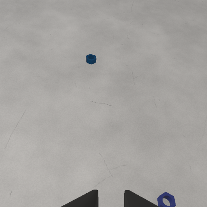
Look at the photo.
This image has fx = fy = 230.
Horizontally, the nut at (x=167, y=197) is offset from the gripper to the right.
Moving straight along its axis, the tool tip reaches the level of the nut at (x=167, y=197) after 1.8 cm.
